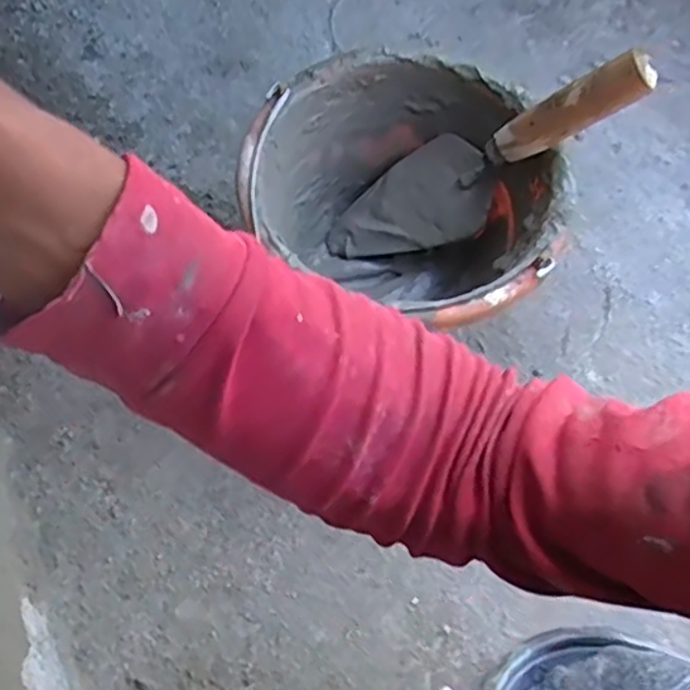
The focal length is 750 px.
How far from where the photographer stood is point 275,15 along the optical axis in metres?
0.846

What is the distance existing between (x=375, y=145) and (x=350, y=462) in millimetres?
465

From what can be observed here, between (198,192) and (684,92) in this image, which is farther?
(684,92)

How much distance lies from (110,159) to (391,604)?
47.0 centimetres

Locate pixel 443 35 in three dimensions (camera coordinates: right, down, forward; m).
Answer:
(0.111, -0.351, 0.857)

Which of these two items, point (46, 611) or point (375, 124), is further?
point (375, 124)

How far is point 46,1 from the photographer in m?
0.833

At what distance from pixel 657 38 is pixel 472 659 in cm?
72.0

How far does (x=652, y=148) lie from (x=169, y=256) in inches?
28.42

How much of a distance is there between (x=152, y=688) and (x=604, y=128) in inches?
26.75

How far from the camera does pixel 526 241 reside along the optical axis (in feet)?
1.898

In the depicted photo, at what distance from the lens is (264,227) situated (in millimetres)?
546

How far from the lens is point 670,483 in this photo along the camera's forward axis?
24.6cm

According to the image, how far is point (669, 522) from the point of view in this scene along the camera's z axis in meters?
0.244

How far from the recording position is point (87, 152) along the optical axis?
0.680 feet

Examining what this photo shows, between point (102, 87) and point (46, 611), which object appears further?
point (102, 87)

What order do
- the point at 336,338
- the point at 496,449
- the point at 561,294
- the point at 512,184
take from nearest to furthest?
1. the point at 336,338
2. the point at 496,449
3. the point at 512,184
4. the point at 561,294

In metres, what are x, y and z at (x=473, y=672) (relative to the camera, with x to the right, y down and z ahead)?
(0.097, 0.249, 0.575)

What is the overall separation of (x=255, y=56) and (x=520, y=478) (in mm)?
672

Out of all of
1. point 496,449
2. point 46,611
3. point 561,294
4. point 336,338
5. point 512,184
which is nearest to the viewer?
point 336,338

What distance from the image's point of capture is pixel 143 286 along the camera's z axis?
221mm

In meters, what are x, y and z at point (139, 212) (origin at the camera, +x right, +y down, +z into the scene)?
(-0.060, -0.039, 0.216)

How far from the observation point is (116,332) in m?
0.228
